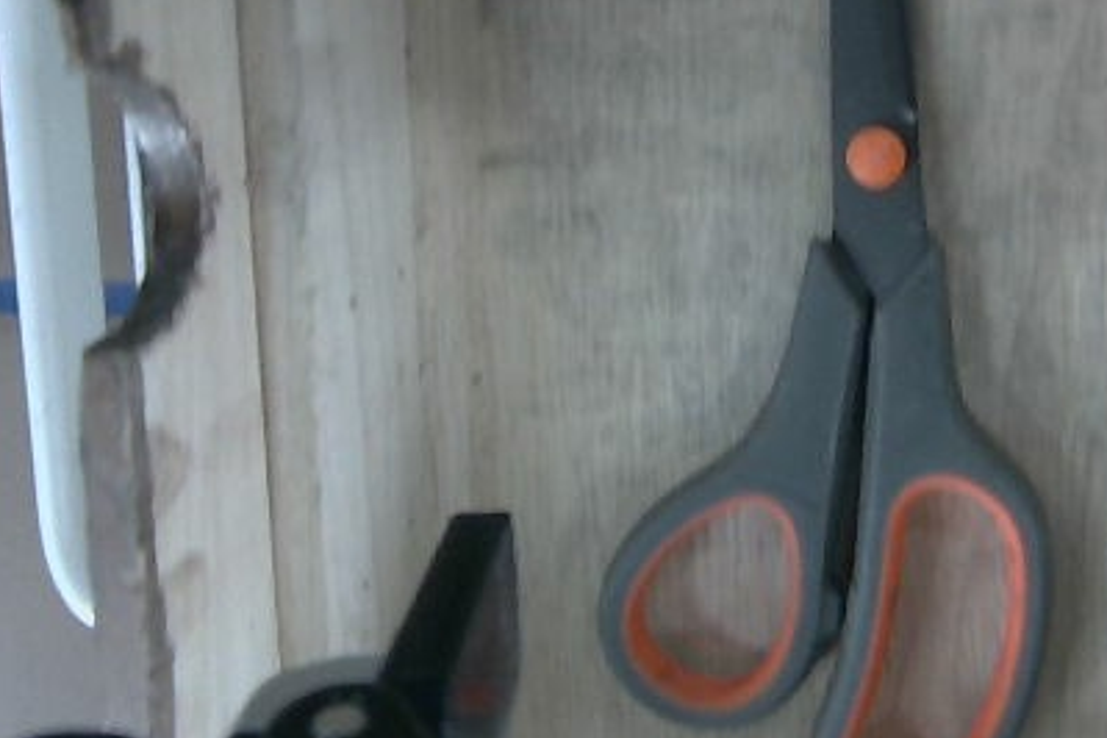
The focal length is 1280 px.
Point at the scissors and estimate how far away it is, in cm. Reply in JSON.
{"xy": [750, 570], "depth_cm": 23.3}
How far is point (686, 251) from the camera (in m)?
0.23
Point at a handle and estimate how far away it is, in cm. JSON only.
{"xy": [947, 606], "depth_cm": 22.7}
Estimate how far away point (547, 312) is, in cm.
23.6
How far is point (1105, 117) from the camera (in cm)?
21.2
